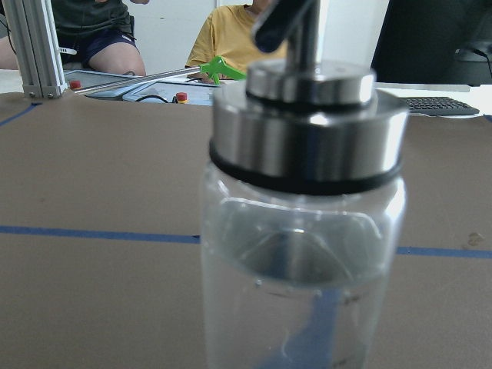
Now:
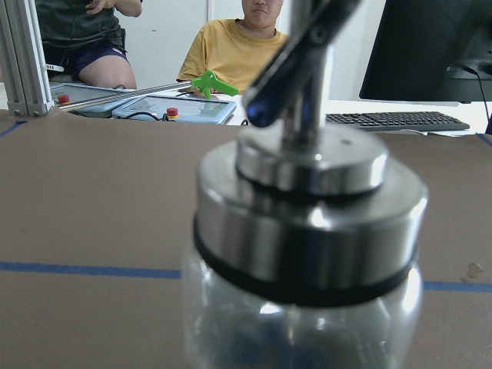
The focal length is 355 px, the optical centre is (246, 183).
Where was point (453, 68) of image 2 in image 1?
[463, 50]
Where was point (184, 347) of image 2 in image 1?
[196, 301]
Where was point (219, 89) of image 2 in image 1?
[227, 75]
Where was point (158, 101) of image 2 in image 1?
[168, 86]
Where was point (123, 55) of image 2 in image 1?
[132, 43]
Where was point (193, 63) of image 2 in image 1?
[201, 49]
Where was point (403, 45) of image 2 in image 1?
[412, 27]
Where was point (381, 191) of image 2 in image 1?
[369, 104]
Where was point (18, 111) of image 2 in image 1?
[33, 94]
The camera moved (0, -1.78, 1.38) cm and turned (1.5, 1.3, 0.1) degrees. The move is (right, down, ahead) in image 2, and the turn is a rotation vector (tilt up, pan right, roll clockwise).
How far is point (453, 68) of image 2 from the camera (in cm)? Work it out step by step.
Match in image 1: (463, 50)
Lens distortion: small
Corrected for the turn = (463, 50) rotated by (-1.5, -1.3, -0.1) degrees = (450, 62)
Shift in y = 62 - 68 = -6 px, too small to triangulate
Depth by eye ≈ 73.6 cm
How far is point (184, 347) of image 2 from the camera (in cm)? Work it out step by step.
Match in image 1: (196, 301)
Lens distortion: small
Corrected for the turn = (196, 301) rotated by (-1.5, -1.3, -0.1) degrees = (187, 312)
Shift in y = 312 - 347 = -35 px
Pixels from centre = 312 - 183 = 129 px
Depth = (focal length × move down - pixels from centre × move ahead) / shift = (355 × (-1.78) - 129 × 1.38) / (-35) = (-631.9 - 178.02) / (-35) = -809.92 / (-35) = 23.1 cm
